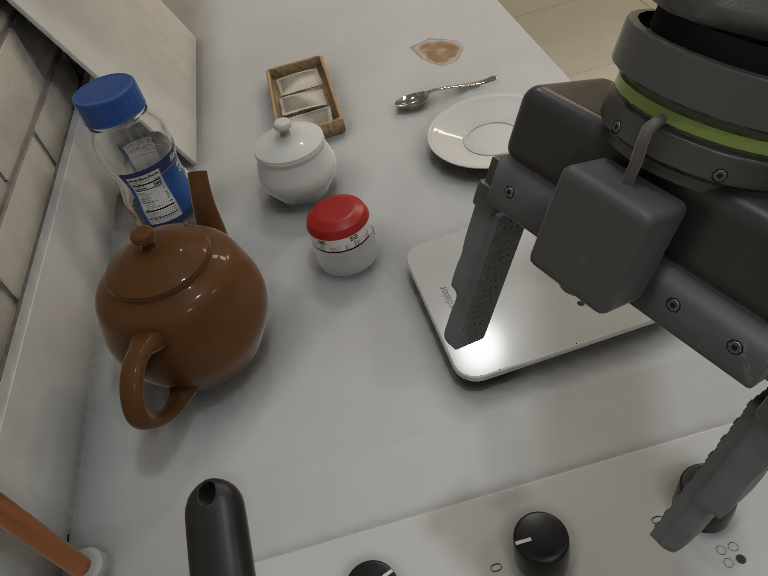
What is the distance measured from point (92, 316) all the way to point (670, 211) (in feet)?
1.951

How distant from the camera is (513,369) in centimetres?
50.3

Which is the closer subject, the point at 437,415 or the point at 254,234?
the point at 437,415

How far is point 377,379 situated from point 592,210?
375 millimetres

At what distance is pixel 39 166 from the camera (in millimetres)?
645

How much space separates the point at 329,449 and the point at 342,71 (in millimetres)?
612

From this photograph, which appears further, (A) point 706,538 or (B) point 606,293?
(A) point 706,538

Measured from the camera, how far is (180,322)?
1.590ft

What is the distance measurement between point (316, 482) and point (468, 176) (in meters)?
0.378

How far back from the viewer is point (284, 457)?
504mm

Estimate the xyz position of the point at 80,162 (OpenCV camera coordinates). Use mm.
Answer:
(-342, -141, 720)

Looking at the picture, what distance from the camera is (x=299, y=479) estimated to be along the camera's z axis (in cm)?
48.8

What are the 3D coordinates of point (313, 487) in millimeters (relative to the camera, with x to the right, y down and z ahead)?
(-53, 150, 481)

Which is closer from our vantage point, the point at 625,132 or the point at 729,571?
the point at 625,132

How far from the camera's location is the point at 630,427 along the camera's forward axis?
1.535ft

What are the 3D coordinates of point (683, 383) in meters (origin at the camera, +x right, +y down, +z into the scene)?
(0.227, 0.072, 0.485)

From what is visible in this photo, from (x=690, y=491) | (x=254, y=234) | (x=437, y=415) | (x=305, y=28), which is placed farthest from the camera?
(x=305, y=28)

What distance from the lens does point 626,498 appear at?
42.7 cm

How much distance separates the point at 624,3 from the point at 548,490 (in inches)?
114.88

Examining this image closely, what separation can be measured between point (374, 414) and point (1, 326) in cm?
30.2

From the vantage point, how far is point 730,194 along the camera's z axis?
0.175 meters

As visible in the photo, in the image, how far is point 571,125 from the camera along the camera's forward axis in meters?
0.207

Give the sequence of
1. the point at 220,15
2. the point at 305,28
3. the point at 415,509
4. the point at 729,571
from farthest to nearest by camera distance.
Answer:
the point at 220,15 → the point at 305,28 → the point at 415,509 → the point at 729,571
